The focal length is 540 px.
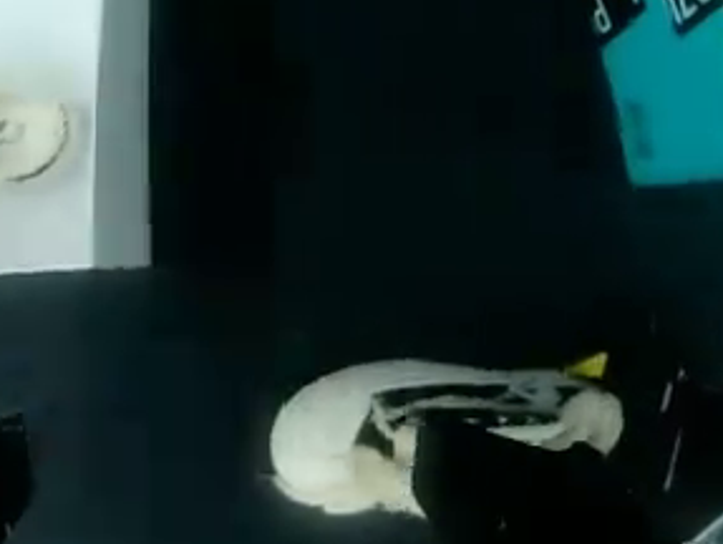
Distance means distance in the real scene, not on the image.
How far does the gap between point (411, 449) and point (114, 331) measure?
0.216m

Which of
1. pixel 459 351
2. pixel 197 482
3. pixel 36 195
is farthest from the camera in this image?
pixel 459 351

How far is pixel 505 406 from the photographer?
1.086 feet

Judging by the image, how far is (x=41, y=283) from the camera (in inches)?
12.92

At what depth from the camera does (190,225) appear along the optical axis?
0.351 metres

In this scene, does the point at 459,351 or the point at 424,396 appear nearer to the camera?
the point at 424,396

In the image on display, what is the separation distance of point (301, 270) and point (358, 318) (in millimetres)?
53

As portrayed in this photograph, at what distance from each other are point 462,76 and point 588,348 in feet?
0.791

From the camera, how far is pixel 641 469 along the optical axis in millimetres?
442

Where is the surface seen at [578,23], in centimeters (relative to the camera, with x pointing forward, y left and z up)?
(41.7, -20.9, 21.2)

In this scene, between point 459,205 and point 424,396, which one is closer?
point 424,396

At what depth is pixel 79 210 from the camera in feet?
1.089

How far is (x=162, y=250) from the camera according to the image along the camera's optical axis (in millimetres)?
347

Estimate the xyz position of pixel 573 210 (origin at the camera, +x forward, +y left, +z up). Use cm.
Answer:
(41.4, -17.7, 4.7)

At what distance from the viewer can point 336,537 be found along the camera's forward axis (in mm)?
380

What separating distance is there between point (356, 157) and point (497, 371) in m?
0.187

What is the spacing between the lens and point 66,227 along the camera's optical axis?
0.330 m

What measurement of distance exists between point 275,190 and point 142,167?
9.3 centimetres

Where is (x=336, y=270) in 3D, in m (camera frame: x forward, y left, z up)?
(0.374, 0.018, 0.001)

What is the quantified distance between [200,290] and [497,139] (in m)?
0.251

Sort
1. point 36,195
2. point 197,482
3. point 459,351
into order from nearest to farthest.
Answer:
point 36,195 → point 197,482 → point 459,351

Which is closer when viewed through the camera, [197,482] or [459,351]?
[197,482]

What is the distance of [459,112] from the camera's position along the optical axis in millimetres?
391
